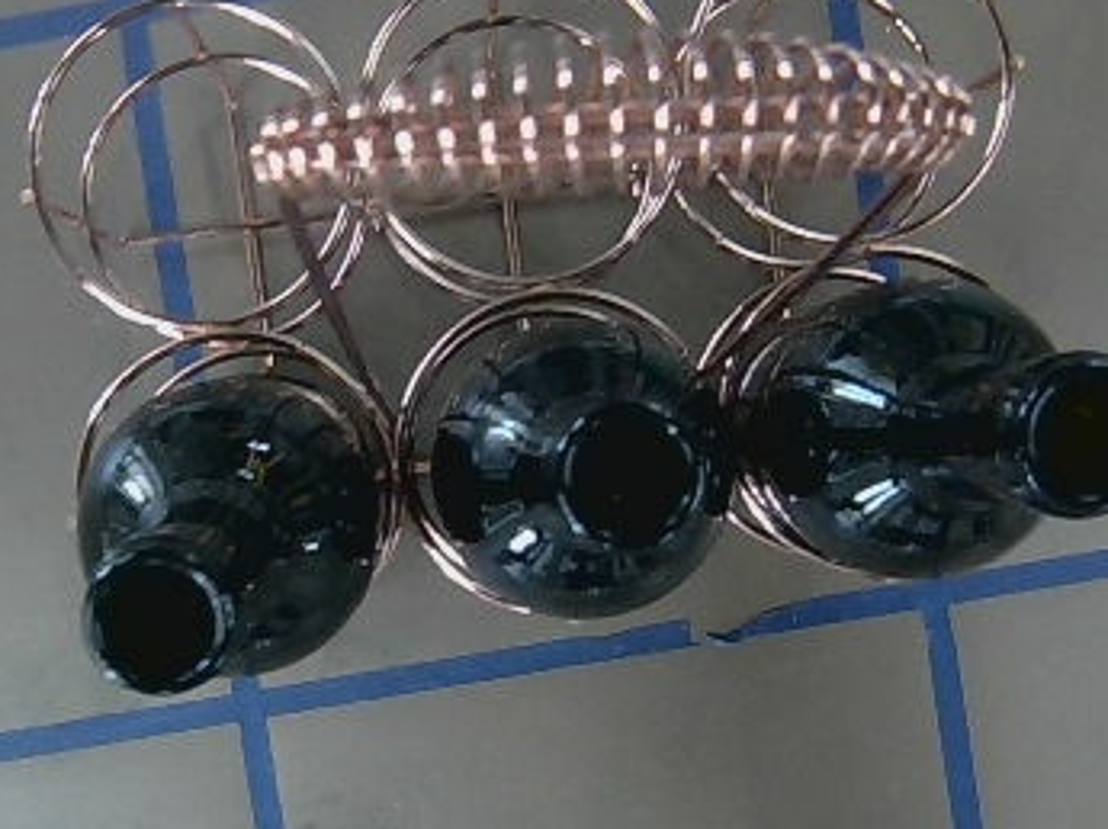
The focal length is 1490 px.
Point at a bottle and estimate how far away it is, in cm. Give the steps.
Position in the image: (916, 425)
Edge pixels: (944, 277), (953, 569)
Size in the image = √((953 - 944)² + (569 - 277)²) = 292 px
True size ≈ 6.7 cm
Distance = focal length · true size / size in the image = 1490 · 6.7 / 292 = 34.2 cm
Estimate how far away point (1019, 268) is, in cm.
50.4
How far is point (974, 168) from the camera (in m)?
0.50
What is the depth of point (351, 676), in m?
0.51
